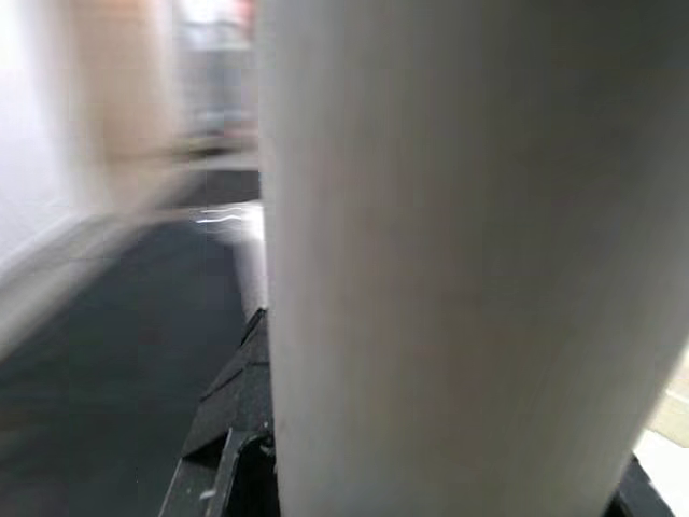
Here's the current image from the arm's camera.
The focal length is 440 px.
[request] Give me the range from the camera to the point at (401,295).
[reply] About 0.04 meters.
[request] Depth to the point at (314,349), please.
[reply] About 0.05 meters.
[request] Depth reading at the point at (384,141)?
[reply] About 0.04 meters.
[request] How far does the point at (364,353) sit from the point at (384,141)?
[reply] About 0.02 meters.
